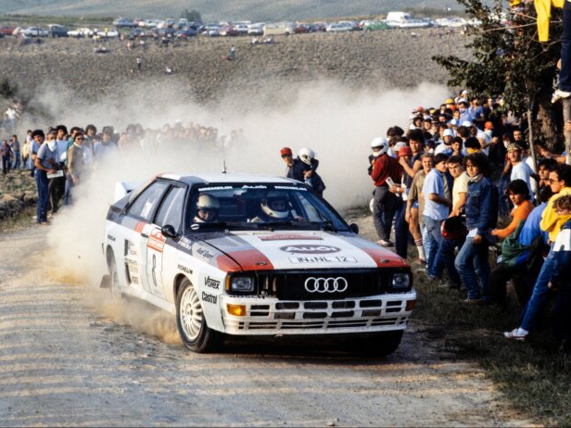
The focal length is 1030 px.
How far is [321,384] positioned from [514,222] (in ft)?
12.2

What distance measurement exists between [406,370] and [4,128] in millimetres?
42566

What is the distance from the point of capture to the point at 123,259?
1049 cm

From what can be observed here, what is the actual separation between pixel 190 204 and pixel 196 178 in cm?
51

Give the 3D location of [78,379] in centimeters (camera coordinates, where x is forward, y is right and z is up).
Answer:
(762, -153, -123)

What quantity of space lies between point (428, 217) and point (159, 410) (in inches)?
263

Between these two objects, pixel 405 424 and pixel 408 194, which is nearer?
pixel 405 424

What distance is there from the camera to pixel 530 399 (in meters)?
7.47

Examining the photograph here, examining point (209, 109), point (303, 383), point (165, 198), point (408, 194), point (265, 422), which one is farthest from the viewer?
point (209, 109)

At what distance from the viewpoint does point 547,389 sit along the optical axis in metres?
7.71

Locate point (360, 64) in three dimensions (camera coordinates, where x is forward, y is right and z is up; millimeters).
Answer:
(76005, 5510, 11054)

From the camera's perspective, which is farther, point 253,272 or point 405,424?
point 253,272

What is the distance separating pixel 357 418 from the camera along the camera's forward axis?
6.85 m

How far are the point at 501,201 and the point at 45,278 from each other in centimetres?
769

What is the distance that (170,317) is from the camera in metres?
9.59

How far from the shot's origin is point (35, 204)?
1002 inches

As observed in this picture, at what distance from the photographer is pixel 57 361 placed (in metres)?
8.22

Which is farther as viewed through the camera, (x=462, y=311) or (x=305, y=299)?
(x=462, y=311)

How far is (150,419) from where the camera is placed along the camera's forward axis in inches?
259

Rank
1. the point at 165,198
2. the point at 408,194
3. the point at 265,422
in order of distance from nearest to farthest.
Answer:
the point at 265,422
the point at 165,198
the point at 408,194

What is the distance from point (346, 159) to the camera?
112ft

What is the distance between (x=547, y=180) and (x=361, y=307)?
2.93 meters

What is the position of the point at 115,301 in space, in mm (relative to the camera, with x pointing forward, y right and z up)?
(10834, -1791, -922)
